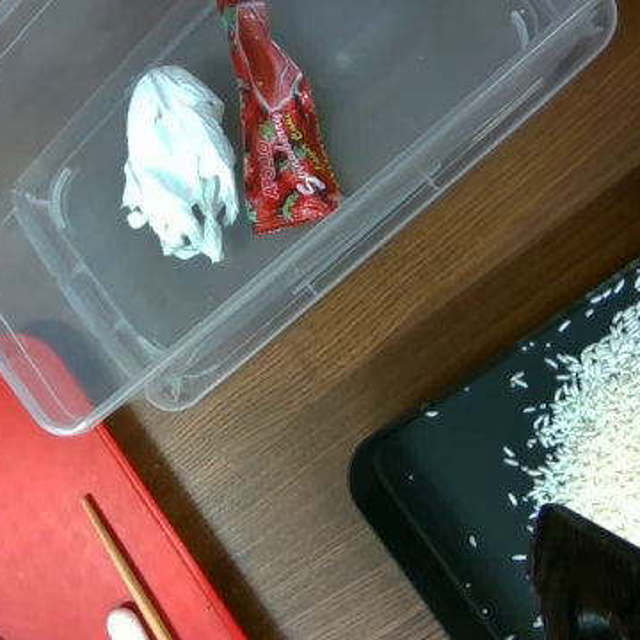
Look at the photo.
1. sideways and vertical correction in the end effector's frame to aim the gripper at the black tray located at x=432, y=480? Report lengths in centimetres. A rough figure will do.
It's 9 centimetres to the right and 13 centimetres down.
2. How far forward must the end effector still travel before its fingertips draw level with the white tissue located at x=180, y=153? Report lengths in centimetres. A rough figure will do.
It's 25 centimetres.
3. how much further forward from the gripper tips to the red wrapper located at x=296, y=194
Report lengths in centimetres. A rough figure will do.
About 23 centimetres, forward only.
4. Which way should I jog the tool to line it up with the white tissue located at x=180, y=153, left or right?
Going by the photo, left.
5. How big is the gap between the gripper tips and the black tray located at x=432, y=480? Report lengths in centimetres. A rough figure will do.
Estimated at 24 centimetres.
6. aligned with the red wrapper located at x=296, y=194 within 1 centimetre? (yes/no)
No.
